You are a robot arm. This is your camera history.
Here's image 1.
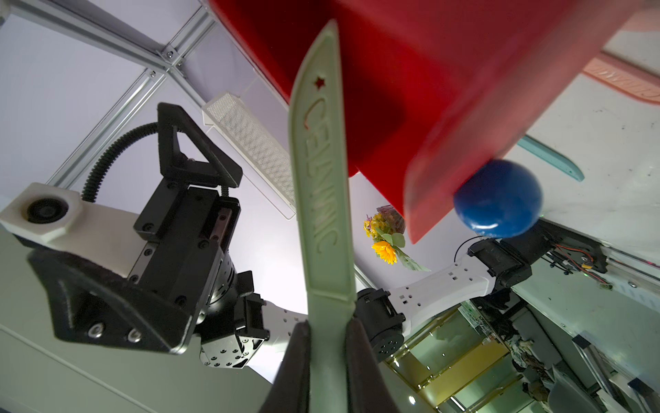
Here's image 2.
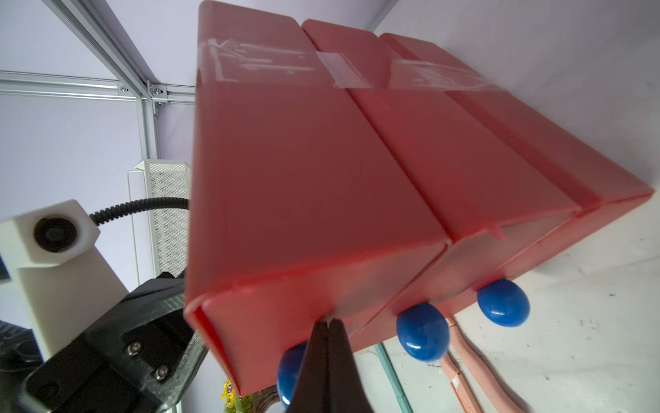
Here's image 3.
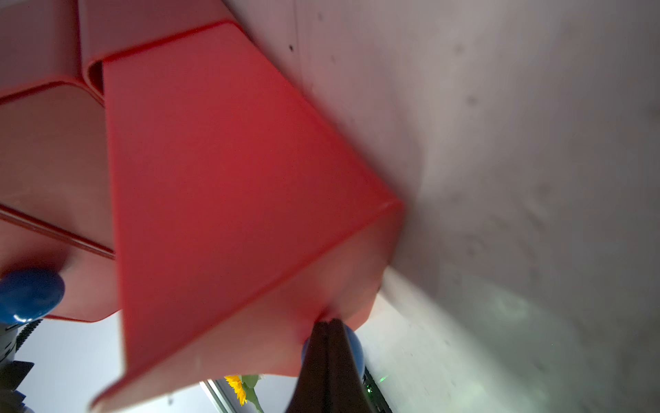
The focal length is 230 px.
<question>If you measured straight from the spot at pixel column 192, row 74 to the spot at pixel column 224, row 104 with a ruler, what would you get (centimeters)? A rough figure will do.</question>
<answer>2</answer>
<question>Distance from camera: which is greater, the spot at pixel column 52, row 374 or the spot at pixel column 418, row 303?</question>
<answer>spot at pixel column 52, row 374</answer>
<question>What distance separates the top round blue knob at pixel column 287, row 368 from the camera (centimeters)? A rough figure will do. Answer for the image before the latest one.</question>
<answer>10</answer>
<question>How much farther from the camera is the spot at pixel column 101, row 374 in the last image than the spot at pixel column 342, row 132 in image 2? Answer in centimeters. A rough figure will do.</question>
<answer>50</answer>
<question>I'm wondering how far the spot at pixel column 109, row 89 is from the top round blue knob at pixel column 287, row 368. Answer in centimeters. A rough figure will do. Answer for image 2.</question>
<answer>65</answer>
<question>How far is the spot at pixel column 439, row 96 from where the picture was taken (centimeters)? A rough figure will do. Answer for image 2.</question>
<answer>14</answer>
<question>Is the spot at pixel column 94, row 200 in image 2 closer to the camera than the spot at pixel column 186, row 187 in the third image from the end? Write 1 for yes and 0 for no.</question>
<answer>0</answer>
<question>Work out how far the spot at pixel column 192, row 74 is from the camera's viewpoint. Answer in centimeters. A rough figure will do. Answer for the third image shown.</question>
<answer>9</answer>
